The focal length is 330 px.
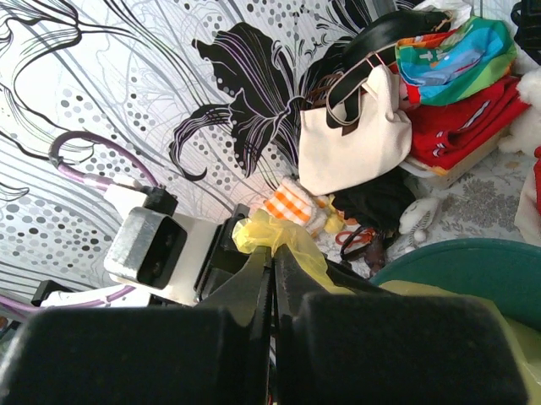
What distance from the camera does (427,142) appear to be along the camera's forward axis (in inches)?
23.48

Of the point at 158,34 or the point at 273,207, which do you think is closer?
the point at 158,34

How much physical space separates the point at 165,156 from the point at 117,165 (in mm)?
97

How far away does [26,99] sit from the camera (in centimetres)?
54.5

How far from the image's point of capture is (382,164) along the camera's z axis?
2.092 ft

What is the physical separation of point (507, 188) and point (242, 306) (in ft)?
2.300

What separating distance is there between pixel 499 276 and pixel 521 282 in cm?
1.8

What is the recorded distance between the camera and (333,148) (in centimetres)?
75.7

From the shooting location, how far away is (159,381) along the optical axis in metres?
0.030

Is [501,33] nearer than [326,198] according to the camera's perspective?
Yes

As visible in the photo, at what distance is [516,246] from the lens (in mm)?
293

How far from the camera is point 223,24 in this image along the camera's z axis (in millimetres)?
642

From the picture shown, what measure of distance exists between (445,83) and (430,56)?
3.56 inches

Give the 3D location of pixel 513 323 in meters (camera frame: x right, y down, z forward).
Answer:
(0.257, 0.124, 0.345)

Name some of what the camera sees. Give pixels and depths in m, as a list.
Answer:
- bag (279, 234): 0.150 m

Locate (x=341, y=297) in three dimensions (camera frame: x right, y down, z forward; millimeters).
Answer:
(8, 10, 36)

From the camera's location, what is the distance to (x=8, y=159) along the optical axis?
22.43 inches

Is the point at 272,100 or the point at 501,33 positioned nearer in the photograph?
the point at 501,33
